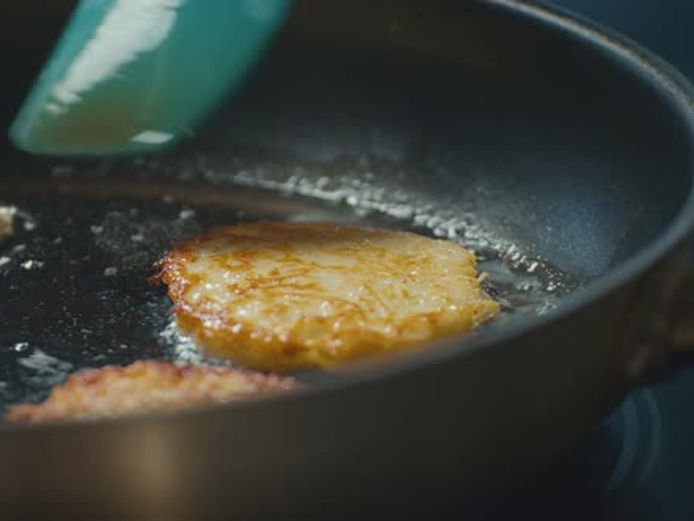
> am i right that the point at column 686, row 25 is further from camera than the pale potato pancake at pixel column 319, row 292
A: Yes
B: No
A: Yes
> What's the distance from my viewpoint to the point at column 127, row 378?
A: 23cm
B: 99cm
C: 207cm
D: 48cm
D: 48cm
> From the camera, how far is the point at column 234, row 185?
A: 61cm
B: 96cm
A: 61cm
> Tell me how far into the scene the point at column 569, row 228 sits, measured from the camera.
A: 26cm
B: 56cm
B: 56cm
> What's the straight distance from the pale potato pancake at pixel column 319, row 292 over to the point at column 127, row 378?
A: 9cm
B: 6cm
B: 6cm
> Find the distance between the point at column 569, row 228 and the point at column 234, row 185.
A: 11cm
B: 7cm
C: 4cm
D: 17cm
A: 11cm
